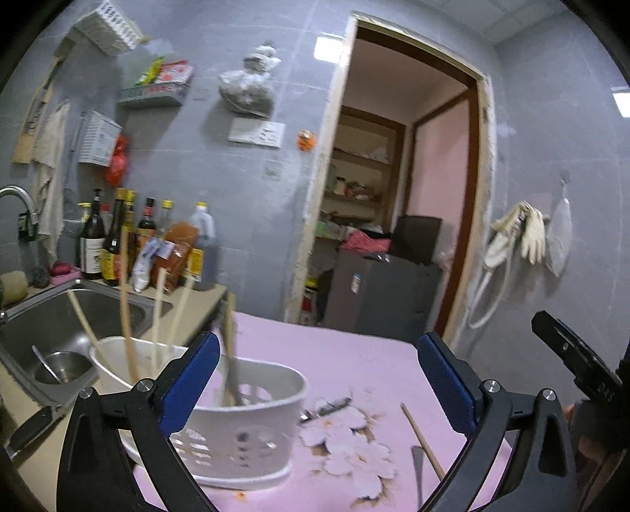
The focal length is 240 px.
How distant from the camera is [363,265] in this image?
1.25 m

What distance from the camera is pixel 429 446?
0.23 m

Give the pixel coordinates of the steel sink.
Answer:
[58, 315]

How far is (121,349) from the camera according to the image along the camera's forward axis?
15.9 cm

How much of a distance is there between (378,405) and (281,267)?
0.53m

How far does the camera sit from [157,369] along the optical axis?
16.9 centimetres

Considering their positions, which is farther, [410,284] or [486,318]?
[410,284]

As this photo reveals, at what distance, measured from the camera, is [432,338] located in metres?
0.10

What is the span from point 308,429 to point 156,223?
740mm

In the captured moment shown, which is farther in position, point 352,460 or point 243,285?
point 243,285

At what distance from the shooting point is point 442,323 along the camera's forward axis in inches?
39.29

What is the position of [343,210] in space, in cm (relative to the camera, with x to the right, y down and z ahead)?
(24.1, -48.7, 206.6)

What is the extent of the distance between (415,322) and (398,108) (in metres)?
1.89

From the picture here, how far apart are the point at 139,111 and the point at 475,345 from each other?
170.3cm

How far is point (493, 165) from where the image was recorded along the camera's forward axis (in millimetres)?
790

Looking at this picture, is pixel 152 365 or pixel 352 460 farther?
pixel 352 460

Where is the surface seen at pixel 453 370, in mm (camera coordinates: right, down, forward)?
(53, 40, 76)

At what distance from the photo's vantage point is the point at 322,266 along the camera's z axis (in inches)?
83.67

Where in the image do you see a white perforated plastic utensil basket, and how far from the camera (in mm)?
(243, 433), 138 mm

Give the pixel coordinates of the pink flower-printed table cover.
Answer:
(347, 354)

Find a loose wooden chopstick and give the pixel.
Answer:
(423, 441)
